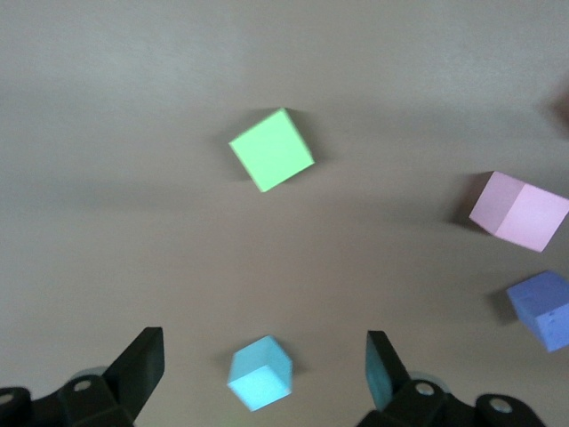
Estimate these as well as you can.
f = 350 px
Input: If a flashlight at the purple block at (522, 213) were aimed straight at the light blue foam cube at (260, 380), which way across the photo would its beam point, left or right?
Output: Left
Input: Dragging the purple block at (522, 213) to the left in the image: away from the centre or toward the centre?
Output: Toward the centre
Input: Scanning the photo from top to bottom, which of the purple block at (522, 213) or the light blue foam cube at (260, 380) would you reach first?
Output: The purple block
